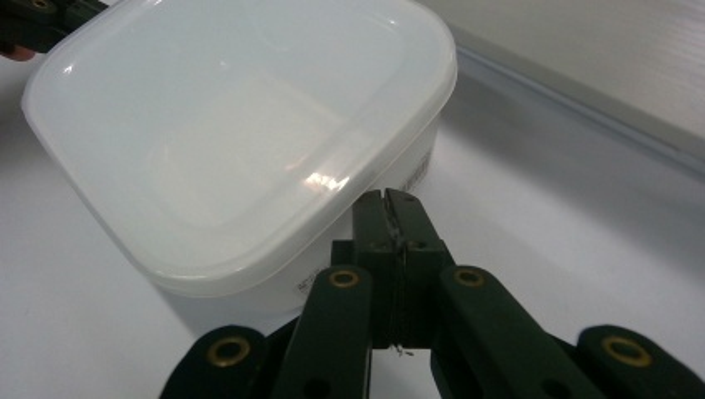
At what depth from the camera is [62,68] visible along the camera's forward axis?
4.87 inches

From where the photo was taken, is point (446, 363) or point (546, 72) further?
point (546, 72)

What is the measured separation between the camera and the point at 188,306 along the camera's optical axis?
0.15 m

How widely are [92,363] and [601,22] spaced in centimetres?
26.6

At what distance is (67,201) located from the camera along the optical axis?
0.18 m

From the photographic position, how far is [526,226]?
0.472ft

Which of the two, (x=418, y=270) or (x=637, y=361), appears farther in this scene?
(x=418, y=270)

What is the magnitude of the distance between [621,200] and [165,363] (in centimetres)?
19.0

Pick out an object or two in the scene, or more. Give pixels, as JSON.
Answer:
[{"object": "container", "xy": [240, 125]}]

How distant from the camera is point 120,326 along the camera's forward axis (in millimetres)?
147

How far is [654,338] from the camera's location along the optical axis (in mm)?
121

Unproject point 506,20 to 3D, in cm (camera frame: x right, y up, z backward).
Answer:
(7.6, 8.8, -17.7)

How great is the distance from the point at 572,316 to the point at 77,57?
0.20m

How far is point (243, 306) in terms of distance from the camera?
0.442 ft

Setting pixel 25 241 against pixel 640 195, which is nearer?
pixel 640 195

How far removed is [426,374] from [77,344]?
139mm

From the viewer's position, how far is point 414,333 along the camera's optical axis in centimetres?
7.7

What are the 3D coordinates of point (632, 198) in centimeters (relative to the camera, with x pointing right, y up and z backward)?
(11.2, 0.0, -14.3)
